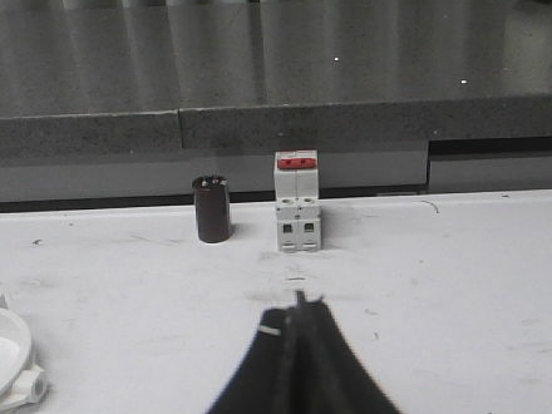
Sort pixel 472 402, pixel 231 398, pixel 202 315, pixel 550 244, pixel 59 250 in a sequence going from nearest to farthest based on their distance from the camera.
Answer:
1. pixel 231 398
2. pixel 472 402
3. pixel 202 315
4. pixel 550 244
5. pixel 59 250

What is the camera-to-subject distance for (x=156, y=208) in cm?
59.8

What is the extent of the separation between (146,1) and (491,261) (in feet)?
2.986

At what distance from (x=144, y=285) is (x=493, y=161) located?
1.119 feet

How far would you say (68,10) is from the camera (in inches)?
44.58

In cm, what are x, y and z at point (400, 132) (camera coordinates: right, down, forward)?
(11.5, -6.8, 56.2)

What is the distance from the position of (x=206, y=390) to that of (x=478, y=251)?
0.248 m

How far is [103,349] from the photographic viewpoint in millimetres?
418

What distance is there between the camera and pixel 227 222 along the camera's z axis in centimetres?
53.4

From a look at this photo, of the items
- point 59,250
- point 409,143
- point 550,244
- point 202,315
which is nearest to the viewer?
point 202,315

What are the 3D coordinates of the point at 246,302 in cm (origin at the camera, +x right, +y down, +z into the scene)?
(-2.1, 7.0, 45.4)

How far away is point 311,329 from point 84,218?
20.47 inches

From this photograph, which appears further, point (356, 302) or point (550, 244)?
point (550, 244)

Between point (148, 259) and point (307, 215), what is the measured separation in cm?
13.8

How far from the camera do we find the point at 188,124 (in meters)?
0.566

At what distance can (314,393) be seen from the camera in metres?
0.085

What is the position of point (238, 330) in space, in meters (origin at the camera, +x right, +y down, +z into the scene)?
(-0.025, 0.084, 0.426)

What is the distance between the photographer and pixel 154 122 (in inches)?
22.03

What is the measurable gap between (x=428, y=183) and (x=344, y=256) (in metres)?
0.149

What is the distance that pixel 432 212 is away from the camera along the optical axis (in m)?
0.559

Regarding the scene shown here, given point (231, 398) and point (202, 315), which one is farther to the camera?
point (202, 315)

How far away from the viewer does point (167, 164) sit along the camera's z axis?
593 mm

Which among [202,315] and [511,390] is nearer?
[511,390]
